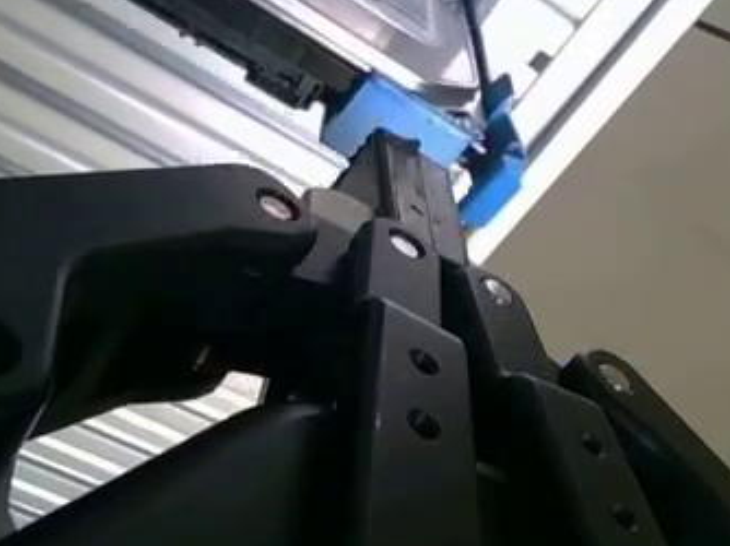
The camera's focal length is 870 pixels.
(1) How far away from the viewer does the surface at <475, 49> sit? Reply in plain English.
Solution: The camera is separated from the surface at <475, 49> by 0.231 metres.
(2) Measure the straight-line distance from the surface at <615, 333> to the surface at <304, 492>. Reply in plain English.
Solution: The direct distance between the surface at <615, 333> and the surface at <304, 492> works out to 1.471 metres.
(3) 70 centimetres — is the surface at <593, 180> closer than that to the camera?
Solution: No
